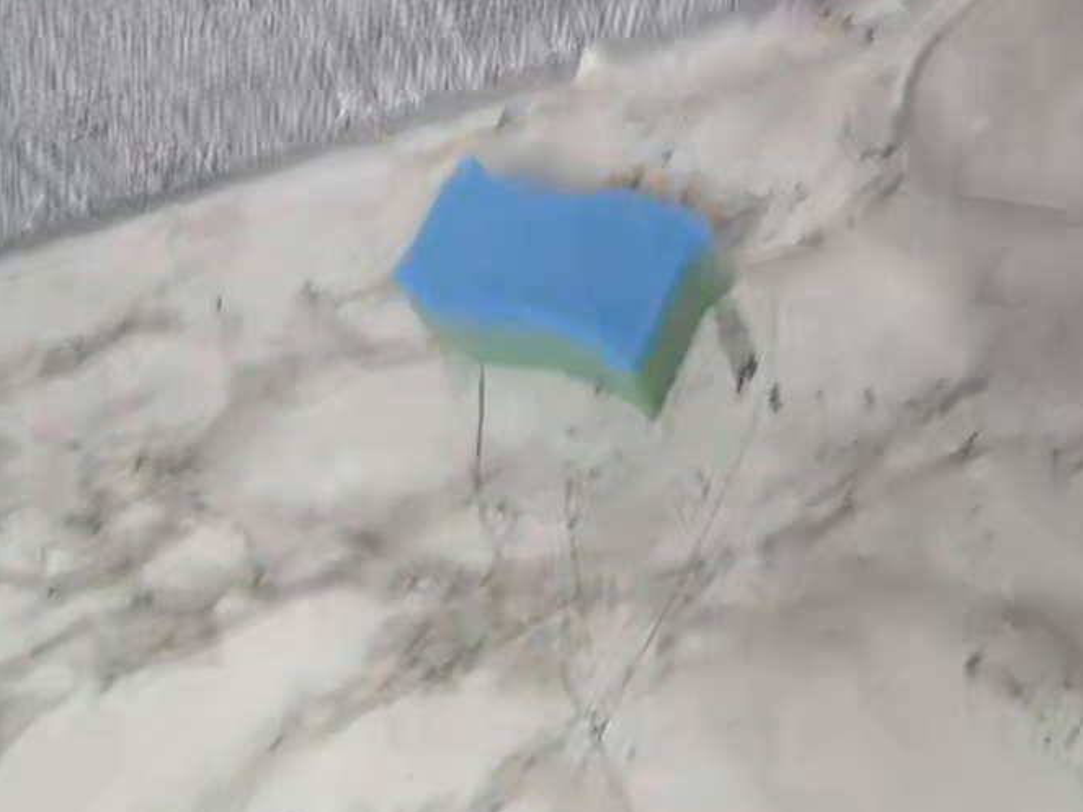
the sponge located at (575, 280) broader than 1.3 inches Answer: yes
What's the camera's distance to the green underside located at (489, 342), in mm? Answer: 390 millimetres
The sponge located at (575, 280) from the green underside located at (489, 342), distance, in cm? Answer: 4 centimetres
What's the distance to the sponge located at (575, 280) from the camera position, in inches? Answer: 15 inches
